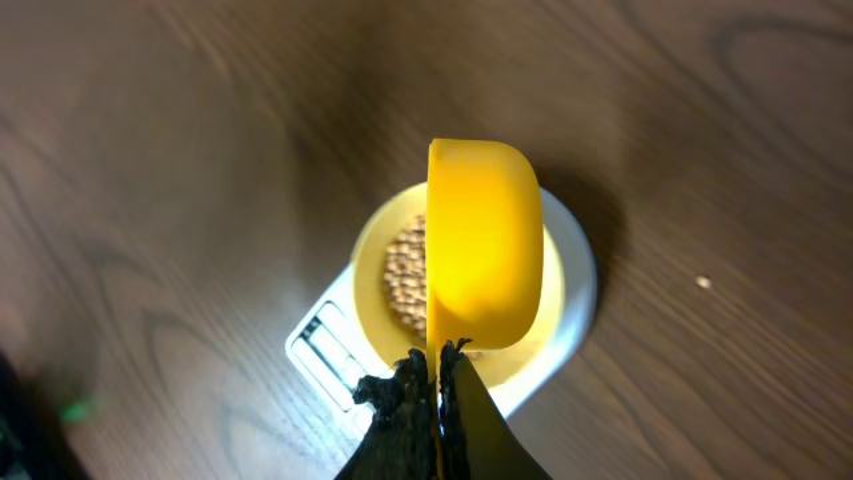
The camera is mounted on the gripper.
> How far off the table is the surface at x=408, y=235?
It's 0.055 m up.
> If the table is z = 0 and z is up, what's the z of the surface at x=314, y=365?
It's 0.016 m up.
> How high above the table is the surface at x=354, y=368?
It's 0.019 m up.
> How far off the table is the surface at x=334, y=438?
Its height is 0.000 m.
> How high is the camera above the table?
It's 0.318 m up.
